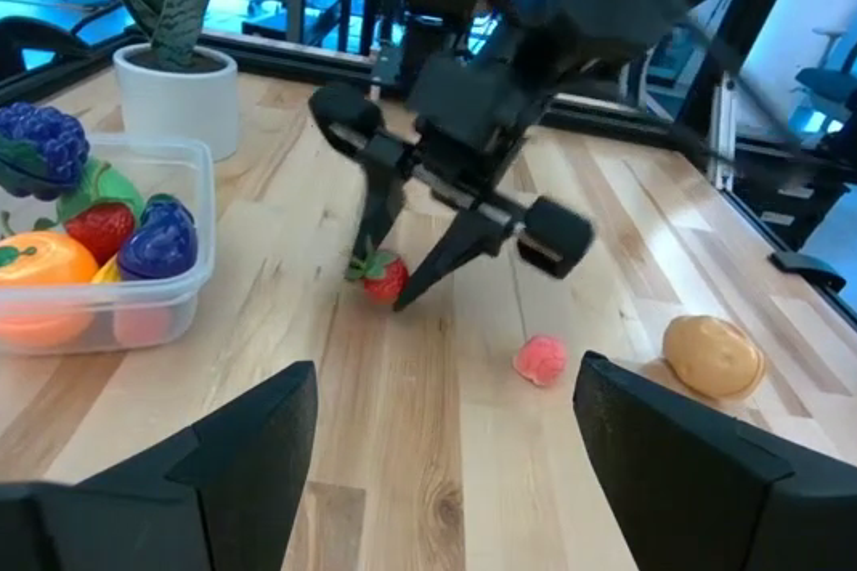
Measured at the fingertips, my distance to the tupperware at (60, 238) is 23.0 centimeters.
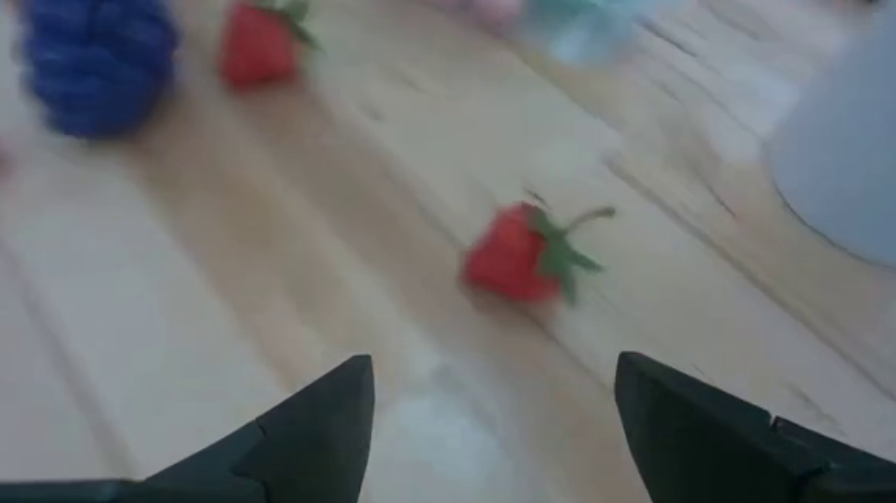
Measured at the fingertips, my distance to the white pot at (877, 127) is 17.5 centimeters.
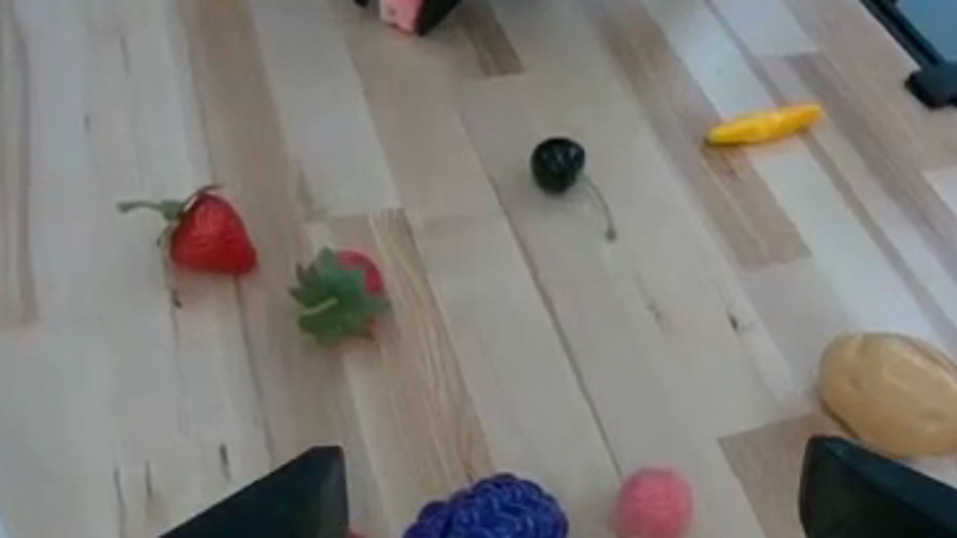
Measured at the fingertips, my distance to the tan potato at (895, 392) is 24.7 centimeters.
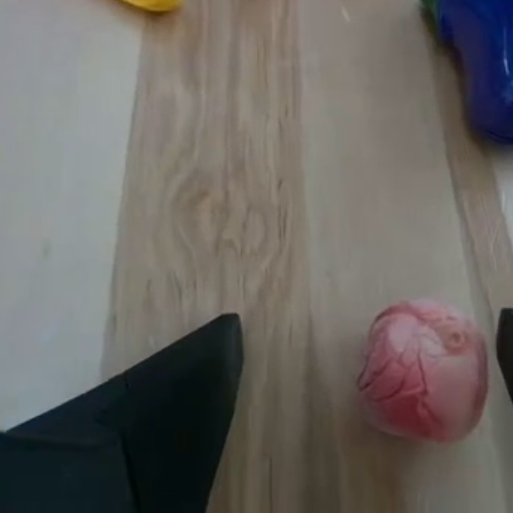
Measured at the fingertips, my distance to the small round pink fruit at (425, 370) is 1.7 centimeters.
